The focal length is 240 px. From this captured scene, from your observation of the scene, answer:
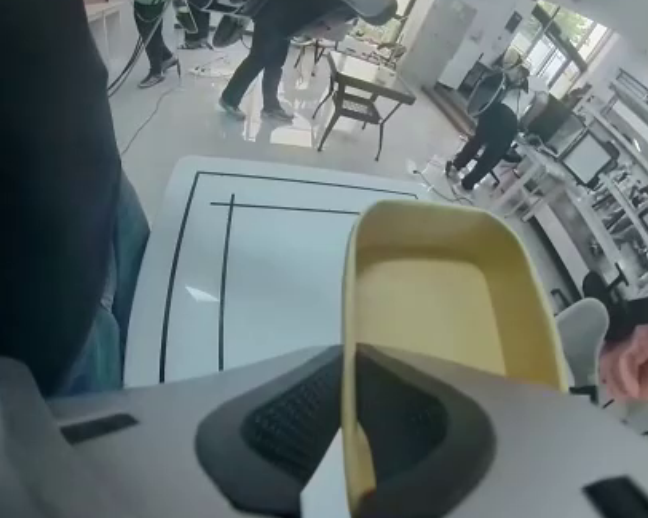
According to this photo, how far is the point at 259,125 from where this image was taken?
1.814 m

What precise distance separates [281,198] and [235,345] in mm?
271

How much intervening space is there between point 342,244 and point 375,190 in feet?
0.623

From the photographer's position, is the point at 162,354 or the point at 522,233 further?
the point at 522,233

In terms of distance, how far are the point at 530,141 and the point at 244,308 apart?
2549 mm

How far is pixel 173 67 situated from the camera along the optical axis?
194.5cm

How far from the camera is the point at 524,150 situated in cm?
153.3

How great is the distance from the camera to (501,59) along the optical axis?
310.2 centimetres

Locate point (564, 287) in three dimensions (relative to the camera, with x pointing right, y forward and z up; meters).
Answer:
(2.489, 1.827, -0.396)

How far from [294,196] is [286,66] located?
3.286 m

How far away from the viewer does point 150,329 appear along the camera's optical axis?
28.5cm

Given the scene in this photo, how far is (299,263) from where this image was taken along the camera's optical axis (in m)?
0.393

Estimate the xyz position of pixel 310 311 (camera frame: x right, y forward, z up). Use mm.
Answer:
(-21, 360, -79)

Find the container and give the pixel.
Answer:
(441,300)

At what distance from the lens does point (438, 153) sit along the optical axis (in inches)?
93.73

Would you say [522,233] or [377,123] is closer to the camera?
[377,123]

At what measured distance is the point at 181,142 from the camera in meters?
1.503

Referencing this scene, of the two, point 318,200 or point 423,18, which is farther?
point 423,18
